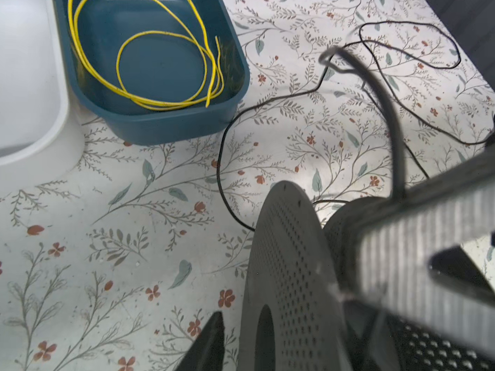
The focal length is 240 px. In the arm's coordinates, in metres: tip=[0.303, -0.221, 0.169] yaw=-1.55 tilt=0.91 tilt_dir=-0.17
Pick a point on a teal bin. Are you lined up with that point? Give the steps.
Teal bin: pixel (160, 62)
Where the gripper would land if lowered straight down: (234, 311)
Offset right in the image ≈ -0.115 m
Offset up in the image ≈ 0.275 m
Image right, in the arm's axes = (cos(yaw), sin(yaw)) = (cos(-1.55), sin(-1.55)) = (0.021, -1.000)
Image up, in the arm's axes = (-sin(yaw), cos(yaw)) = (1.000, 0.021)
Move = offset right × image right + offset up × image up = -0.115 × (0.021, -1.000) + 0.275 × (1.000, 0.021) = (0.273, 0.121) m
New position = tip + move = (0.303, -0.221) + (0.273, 0.121) = (0.576, -0.100) m
Distance to move = √(0.273² + 0.121²) = 0.299 m
Lined up (within 0.02 m)? 0.299 ≥ 0.02, so no
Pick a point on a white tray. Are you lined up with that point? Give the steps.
White tray: pixel (11, 142)
Where the gripper would land if lowered straight down: (234, 311)
Offset right in the image ≈ -0.229 m
Offset up in the image ≈ 0.144 m
Image right, in the arm's axes = (cos(yaw), sin(yaw)) = (cos(-1.55), sin(-1.55)) = (0.021, -1.000)
Image up, in the arm's axes = (-sin(yaw), cos(yaw)) = (1.000, 0.021)
Move = offset right × image right + offset up × image up = -0.229 × (0.021, -1.000) + 0.144 × (1.000, 0.021) = (0.139, 0.232) m
New position = tip + move = (0.303, -0.221) + (0.139, 0.232) = (0.442, 0.011) m
Distance to move = √(0.139² + 0.232²) = 0.270 m
Lined up (within 0.02 m)? 0.270 ≥ 0.02, so no
